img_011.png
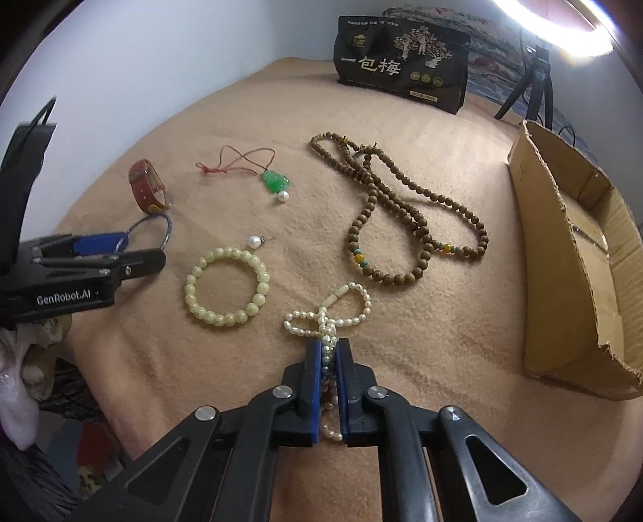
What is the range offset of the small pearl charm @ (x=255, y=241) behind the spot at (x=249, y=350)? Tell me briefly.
It's 1.3 in deeper.

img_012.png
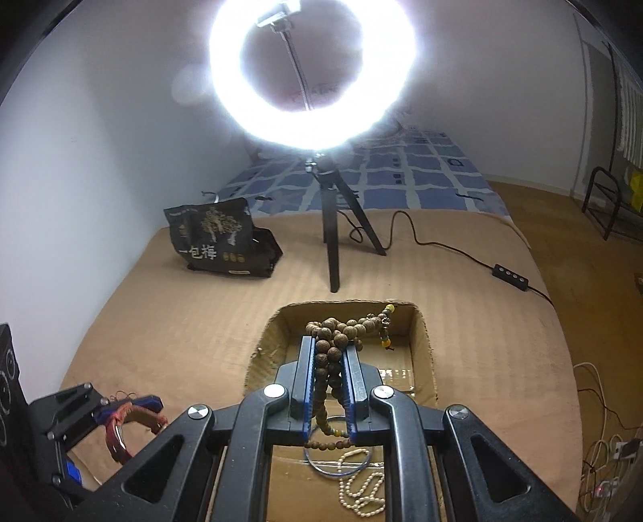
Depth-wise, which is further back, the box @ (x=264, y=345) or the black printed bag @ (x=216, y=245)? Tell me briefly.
The black printed bag, it's more distant.

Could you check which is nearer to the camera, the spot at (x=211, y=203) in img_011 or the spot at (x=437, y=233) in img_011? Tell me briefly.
The nearer one is the spot at (x=437, y=233) in img_011.

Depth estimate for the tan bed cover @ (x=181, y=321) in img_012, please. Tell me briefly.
Around 15.4 in.

